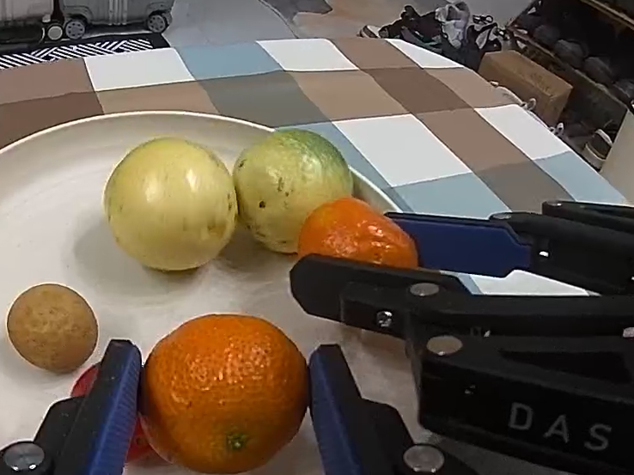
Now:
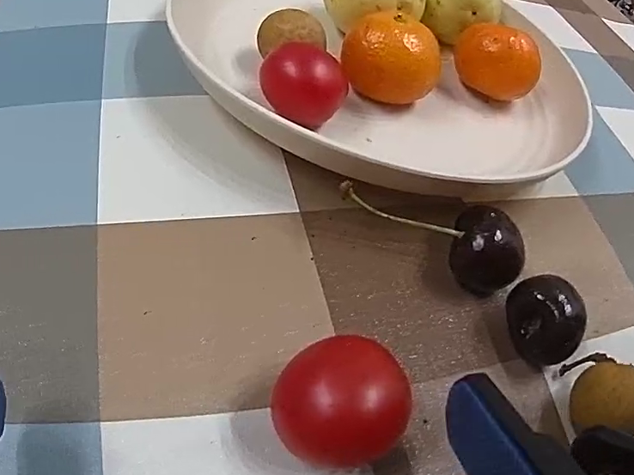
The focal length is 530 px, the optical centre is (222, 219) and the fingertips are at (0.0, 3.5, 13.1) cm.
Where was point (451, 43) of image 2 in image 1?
[285, 248]
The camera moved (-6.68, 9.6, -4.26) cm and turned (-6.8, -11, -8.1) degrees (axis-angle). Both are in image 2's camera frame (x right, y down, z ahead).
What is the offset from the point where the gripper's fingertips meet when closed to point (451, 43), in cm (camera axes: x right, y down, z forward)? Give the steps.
Match in image 1: (285, 248)
Lens distortion: too large to triangulate
Depth ≈ 28.1 cm
Right of the camera ≈ 13.6 cm
Down from the camera ≈ -10.5 cm
From the fingertips = (right, down, depth) − fingertips = (13.6, -10.5, 28.1) − (0.0, 3.5, 13.1) = (13.6, -14.0, 15.0) cm
Between the fingers? no
